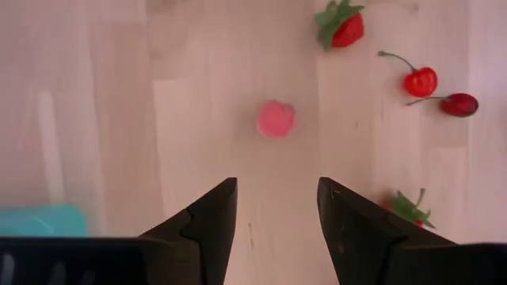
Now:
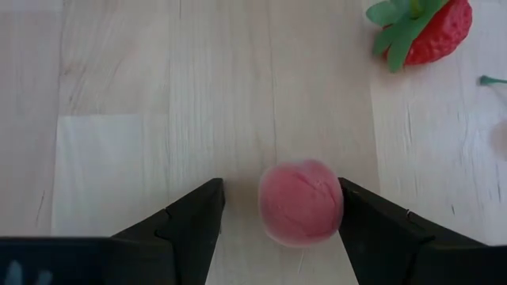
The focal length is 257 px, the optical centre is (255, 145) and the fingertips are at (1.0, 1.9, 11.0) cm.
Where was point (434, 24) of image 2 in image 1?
[342, 28]
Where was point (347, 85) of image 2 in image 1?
[303, 57]
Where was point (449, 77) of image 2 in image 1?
[360, 52]
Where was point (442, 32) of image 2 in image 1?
[347, 32]
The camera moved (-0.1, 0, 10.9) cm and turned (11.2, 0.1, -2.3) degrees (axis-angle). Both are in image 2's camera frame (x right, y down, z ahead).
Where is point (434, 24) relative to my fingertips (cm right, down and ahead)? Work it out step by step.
In image 1: (342, 28)
Lens distortion: small
With the camera's turn undone = (342, 28) rotated by (-11.2, -0.1, 2.3) degrees = (339, 88)
Parallax in x = 339 - 434 = -95 px
Pixels from centre = 339 - 255 = 84 px
Depth = (focal length * move right - pixels from centre * move ahead) / parallax = (257 * (-0.1) - 84 * 10.9) / (-95) = (-25.7 - 915.6) / (-95) = -941.3 / (-95) = 9.9 cm
Right of the camera ≈ 7.0 cm
Down from the camera ≈ -4.8 cm
From the fingertips = (right, down, depth) - fingertips = (7.0, -4.8, 9.9) - (1.0, 1.9, 11.0) = (6.0, -6.7, -1.1) cm
Between the fingers? no
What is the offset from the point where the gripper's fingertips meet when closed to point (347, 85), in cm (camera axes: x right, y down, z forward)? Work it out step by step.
In image 1: (303, 57)
Lens distortion: small
With the camera's turn undone = (303, 57) rotated by (-11.2, -0.1, 2.3) degrees = (303, 112)
Parallax in x = 303 - 347 = -44 px
Pixels from centre = 303 - 255 = 48 px
Depth = (focal length * move right - pixels from centre * move ahead) / parallax = (257 * (-0.1) - 48 * 10.9) / (-44) = (-25.7 - 523.2) / (-44) = -548.9 / (-44) = 12.5 cm
Right of the camera = (x - centre x) * depth / focal length = (347 - 255) * 12.5 / 257 = 4.5 cm
Down from the camera = (y - centre y) * depth / focal length = (85 - 145) * 12.5 / 257 = -2.9 cm
From the fingertips = (right, down, depth) - fingertips = (4.5, -2.9, 12.5) - (1.0, 1.9, 11.0) = (3.5, -4.8, 1.5) cm
Between the fingers? no
